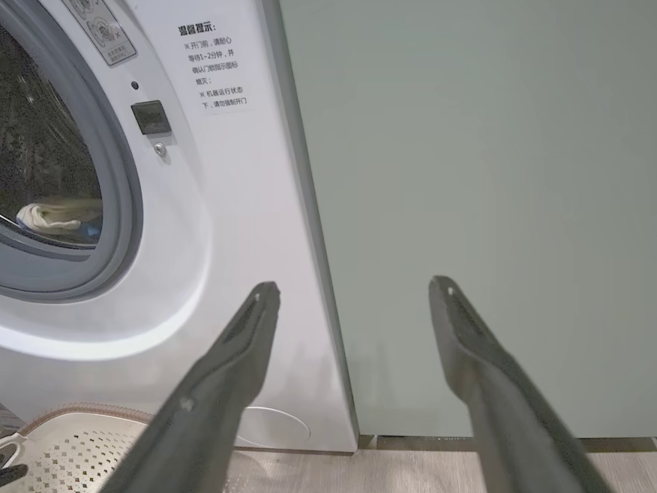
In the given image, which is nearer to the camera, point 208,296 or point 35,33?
point 35,33

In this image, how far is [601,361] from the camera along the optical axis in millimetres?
331

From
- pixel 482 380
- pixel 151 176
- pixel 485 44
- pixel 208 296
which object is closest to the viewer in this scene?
pixel 482 380

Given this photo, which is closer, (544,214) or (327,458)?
(544,214)

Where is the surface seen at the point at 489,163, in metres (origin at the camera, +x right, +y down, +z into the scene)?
(0.105, -0.054, 0.232)

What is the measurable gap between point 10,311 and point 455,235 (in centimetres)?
49.9

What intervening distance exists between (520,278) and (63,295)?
45.4 centimetres

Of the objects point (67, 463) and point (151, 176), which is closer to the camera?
point (151, 176)

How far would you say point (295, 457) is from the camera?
0.535 metres

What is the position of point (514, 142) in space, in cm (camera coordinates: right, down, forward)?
(11.7, -6.5, 22.2)

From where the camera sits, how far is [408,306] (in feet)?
1.037

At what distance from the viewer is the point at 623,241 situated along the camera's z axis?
0.832 feet

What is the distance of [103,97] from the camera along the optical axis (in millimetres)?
266

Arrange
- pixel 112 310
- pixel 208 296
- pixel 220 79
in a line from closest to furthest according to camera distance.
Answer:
pixel 220 79 < pixel 208 296 < pixel 112 310

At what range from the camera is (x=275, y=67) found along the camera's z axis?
0.217m

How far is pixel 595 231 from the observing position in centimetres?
25.1

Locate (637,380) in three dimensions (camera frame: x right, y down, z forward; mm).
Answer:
(313, 137, 342)

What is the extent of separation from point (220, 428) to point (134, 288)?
357 millimetres

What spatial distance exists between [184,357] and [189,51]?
30.9 centimetres

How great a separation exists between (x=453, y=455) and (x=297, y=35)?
0.546 m

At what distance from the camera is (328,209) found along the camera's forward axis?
268mm

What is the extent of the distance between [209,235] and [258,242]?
4.1 centimetres

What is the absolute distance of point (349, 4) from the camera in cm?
19.1
